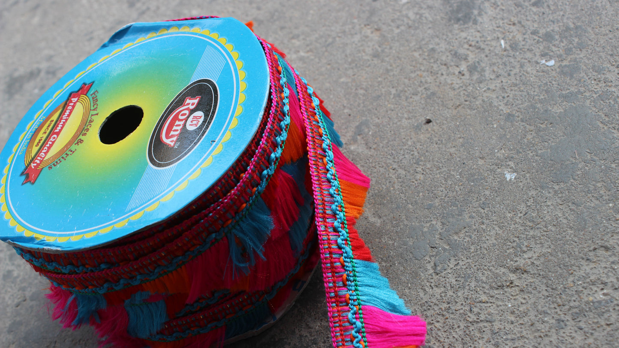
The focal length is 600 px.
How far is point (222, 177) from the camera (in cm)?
19.7
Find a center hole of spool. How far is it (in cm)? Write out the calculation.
Pixel: (121, 124)
Edge pixels: (100, 140), (141, 108)
Size in pixels = √((141 − 100)² + (140 − 108)²) = 52 px
True size ≈ 2.1 cm
Distance from the camera = focal length × true size ÷ size in pixels = 600 × 2.1 ÷ 52 = 24.2 cm
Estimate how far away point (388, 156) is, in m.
0.29
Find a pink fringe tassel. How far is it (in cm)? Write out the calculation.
Pixel: (392, 328)
Edge pixels: (363, 322), (424, 335)
Size in pixels = √((424 − 363)² + (335 − 322)²) = 62 px
True size ≈ 2.1 cm
Distance from the camera = focal length × true size ÷ size in pixels = 600 × 2.1 ÷ 62 = 20.3 cm
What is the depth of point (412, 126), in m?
0.30
